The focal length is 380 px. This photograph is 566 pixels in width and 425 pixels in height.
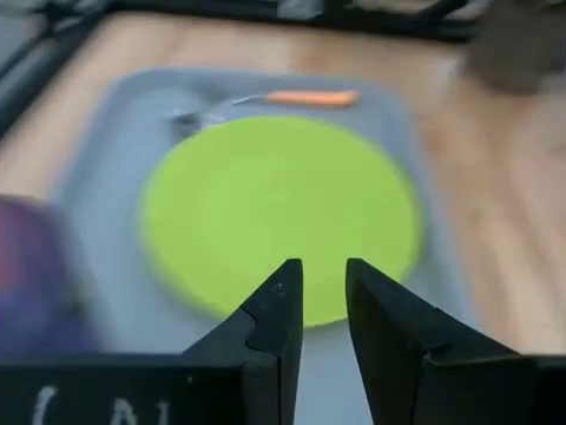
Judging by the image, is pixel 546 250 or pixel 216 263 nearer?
pixel 216 263

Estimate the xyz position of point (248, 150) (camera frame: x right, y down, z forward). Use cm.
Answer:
(-3.6, -6.5, 40.2)

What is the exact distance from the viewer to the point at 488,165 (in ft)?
1.41

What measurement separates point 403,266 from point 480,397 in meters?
0.29

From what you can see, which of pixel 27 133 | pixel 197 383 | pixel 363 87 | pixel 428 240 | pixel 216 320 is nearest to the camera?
pixel 197 383

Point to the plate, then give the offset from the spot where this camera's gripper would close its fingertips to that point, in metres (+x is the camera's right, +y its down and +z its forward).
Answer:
[281,213], offset (-0.013, -0.019, 0.244)

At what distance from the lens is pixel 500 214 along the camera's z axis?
15.04 inches

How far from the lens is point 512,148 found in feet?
1.48

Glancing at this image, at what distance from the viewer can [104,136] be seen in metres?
0.42

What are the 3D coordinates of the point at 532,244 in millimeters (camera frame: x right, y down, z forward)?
(239, 31, 358)

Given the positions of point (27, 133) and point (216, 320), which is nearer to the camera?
point (216, 320)

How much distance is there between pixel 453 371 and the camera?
50 millimetres

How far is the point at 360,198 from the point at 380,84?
0.787 ft

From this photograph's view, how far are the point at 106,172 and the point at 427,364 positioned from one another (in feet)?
1.29

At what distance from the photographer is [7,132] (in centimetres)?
41.1

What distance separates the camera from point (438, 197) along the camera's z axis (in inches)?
14.85

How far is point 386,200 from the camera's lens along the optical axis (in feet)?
1.22

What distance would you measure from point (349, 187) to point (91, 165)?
0.26m
